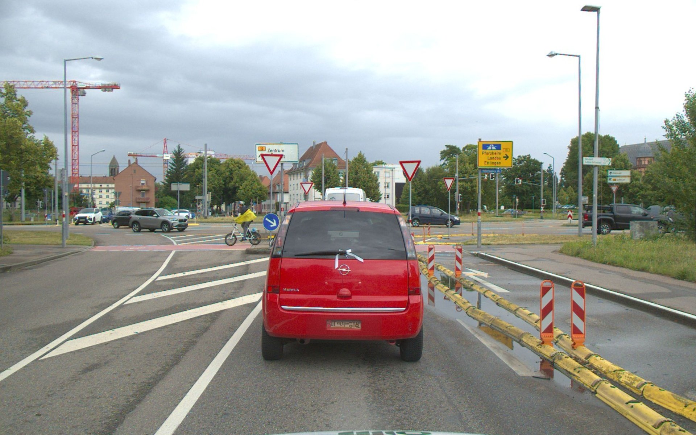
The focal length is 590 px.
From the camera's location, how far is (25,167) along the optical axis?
35.0 m

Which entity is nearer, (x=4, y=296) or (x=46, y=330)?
(x=46, y=330)

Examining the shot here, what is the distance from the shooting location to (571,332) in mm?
6923

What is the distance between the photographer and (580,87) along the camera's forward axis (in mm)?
32265

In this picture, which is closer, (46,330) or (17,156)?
(46,330)

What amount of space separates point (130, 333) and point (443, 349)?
3943 mm

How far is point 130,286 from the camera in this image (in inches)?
491

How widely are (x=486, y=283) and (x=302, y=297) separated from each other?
8.22 m

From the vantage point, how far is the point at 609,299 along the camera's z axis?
10750 mm

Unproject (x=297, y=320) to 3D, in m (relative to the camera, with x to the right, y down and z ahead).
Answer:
(-0.53, 0.97, 5.56)

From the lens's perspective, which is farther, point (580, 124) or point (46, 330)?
point (580, 124)

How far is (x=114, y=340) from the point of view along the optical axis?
23.1ft

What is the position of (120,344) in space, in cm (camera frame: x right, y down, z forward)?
(-268, 143, 673)

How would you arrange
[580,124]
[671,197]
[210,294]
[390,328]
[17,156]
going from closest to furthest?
[390,328] → [210,294] → [671,197] → [580,124] → [17,156]

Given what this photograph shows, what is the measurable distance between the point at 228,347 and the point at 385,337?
2.01 m

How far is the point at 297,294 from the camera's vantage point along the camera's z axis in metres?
5.60

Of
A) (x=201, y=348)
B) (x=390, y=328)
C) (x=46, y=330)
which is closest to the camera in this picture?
(x=390, y=328)

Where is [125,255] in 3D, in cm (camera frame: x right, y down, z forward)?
(-847, 146, 2175)

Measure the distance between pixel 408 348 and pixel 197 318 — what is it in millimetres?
3833

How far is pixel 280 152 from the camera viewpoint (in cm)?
2478

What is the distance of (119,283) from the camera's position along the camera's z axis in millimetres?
13039

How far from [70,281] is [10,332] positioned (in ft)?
20.4

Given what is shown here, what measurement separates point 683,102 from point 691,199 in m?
4.81
